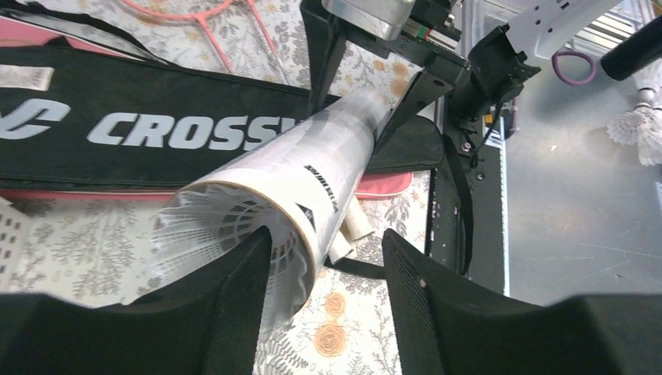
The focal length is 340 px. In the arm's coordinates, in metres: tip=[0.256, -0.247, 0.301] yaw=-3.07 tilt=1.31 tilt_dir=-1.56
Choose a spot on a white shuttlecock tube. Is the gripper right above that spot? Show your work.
White shuttlecock tube: pixel (283, 187)
Spot straight below the gripper: (327, 233)
Error right in the picture: about -0.023 m
Error up in the picture: about 0.008 m
Picture right, in the arm's axes = (cos(yaw), sin(yaw)) = (cos(-3.07), sin(-3.07)) = (-0.997, -0.072)
Picture up, in the arm's axes = (-sin(yaw), cos(yaw)) = (0.072, -0.997)
Move = error right * picture right + error up * picture up = -0.023 * (-0.997, -0.072) + 0.008 * (0.072, -0.997) = (0.024, -0.006) m
Goal = tip + move = (0.256, -0.247) + (0.024, -0.006) = (0.280, -0.253) m
Distance to move = sqrt(0.024^2 + (-0.006)^2) = 0.025 m
Lined up (within 0.02 m)? 0.025 >= 0.02, so no
